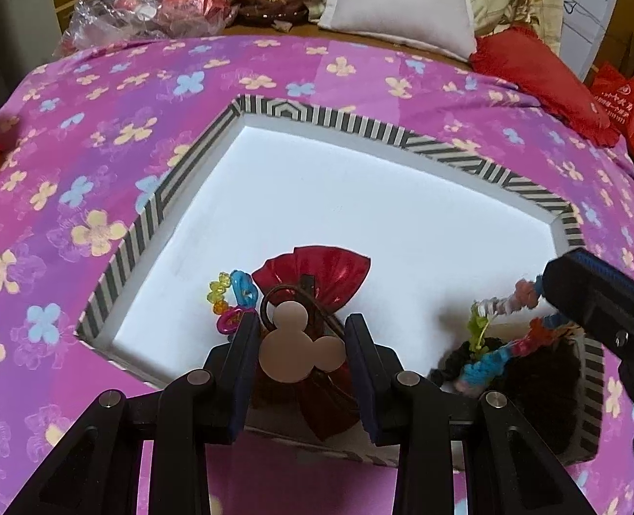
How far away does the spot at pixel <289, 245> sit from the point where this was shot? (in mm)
196
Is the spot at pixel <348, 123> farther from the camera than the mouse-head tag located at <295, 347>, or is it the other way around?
spot at pixel <348, 123>
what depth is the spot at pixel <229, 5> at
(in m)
0.496
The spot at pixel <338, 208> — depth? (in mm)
215
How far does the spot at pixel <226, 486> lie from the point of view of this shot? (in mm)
119
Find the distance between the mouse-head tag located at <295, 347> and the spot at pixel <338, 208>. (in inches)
4.9
